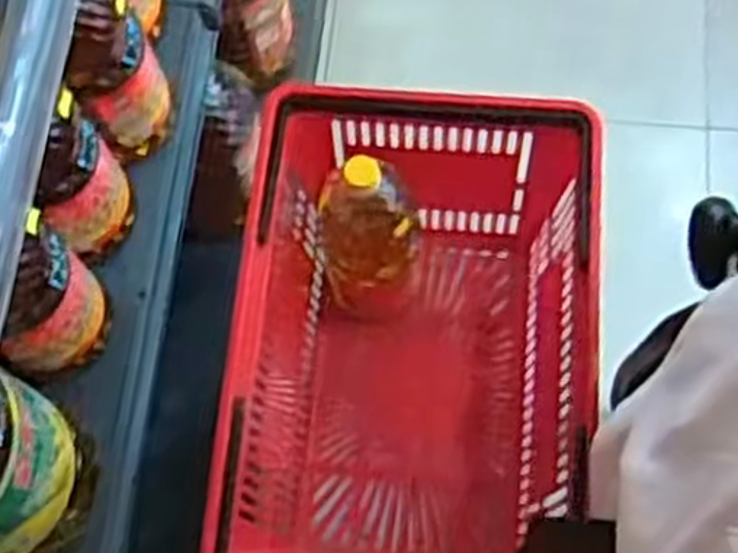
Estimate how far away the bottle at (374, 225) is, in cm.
105.8
